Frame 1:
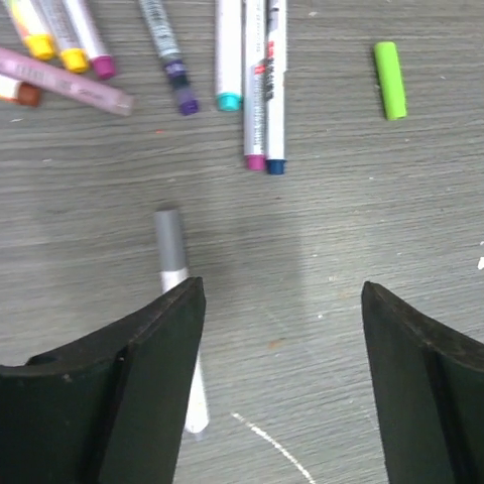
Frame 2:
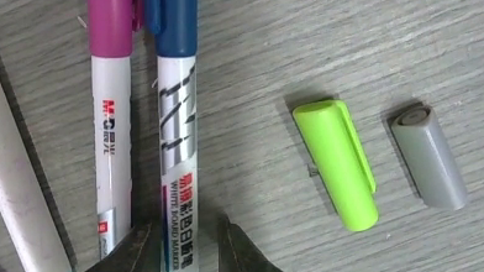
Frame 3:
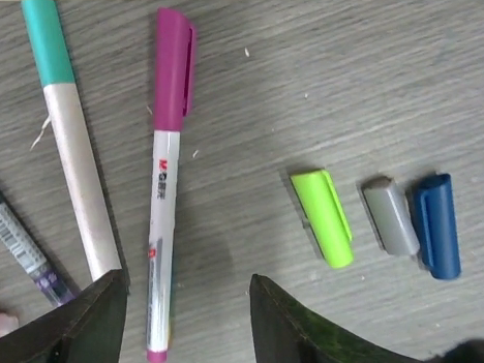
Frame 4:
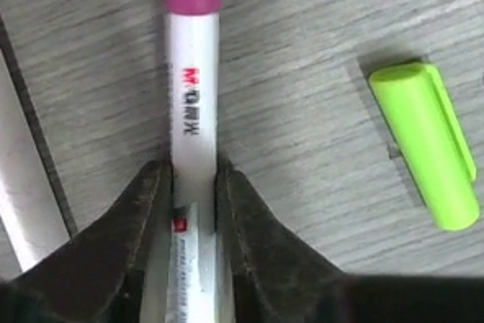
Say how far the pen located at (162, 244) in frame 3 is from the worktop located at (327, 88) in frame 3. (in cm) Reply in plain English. The real-world distance between the pen located at (162, 244) in frame 3 and the worktop located at (327, 88) in frame 3 is approximately 9 centimeters.
